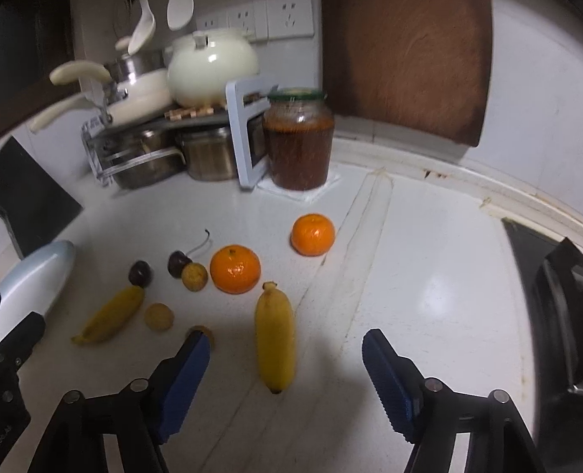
<question>Which lies at a shorter distance from the camera: the cream ceramic pot located at 211,69 or the spot at pixel 307,54?</question>
<answer>cream ceramic pot located at 211,69</answer>
<question>Along the viewing direction, how far away is the spot at pixel 333,168 in millimetres? Just the number.</question>
<answer>449</answer>
<question>Tell me the distance between the cream ceramic pot located at 211,69 and the spot at pixel 307,54. Give it in millimetres. Just the number.</question>
<answer>175</answer>
